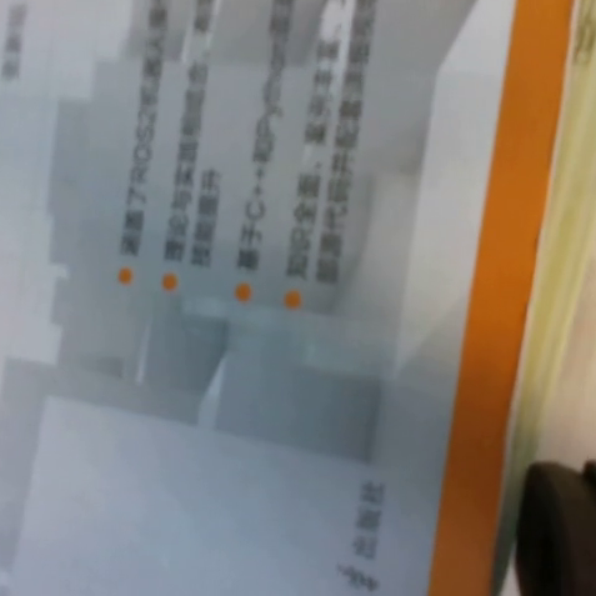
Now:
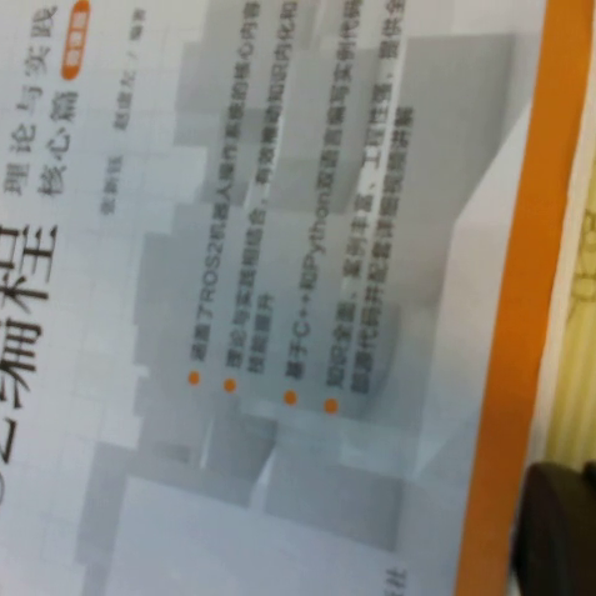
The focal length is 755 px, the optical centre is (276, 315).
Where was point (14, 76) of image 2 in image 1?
out of view
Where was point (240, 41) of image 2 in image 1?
out of view
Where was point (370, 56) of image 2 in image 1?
out of view
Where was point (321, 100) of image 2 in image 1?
out of view
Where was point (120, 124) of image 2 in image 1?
out of view
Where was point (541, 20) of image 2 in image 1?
out of view
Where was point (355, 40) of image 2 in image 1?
out of view
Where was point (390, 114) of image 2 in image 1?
out of view
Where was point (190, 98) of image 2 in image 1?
out of view
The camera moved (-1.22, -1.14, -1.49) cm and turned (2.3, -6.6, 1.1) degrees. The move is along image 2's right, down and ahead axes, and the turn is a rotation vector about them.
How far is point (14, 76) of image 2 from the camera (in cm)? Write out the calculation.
In image 1: out of view, so can't triangulate
Depth ≈ 17.0 cm
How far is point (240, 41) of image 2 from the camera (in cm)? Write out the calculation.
In image 1: out of view, so can't triangulate
Depth ≈ 14.6 cm
